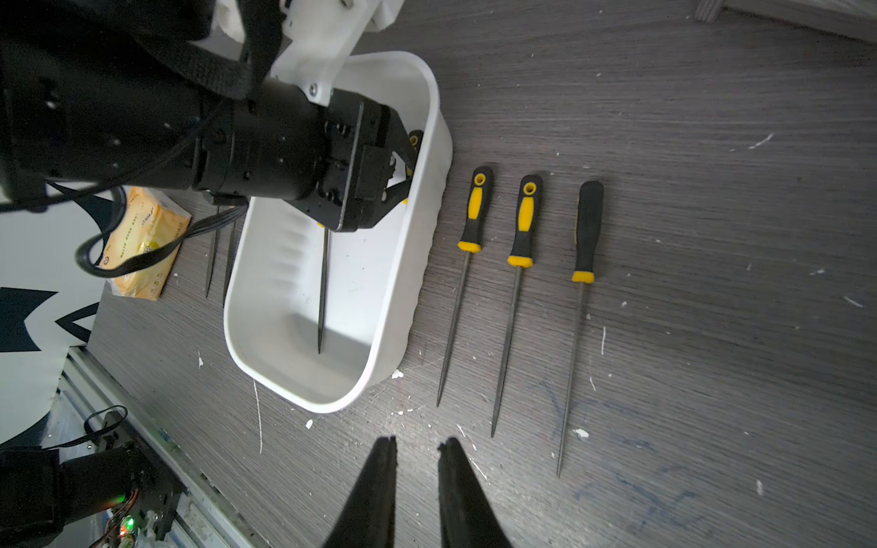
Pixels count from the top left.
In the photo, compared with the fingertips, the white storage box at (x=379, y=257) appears higher.
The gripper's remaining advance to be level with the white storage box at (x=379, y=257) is 8 inches.
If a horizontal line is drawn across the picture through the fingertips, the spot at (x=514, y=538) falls below it.
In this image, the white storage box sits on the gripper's left.
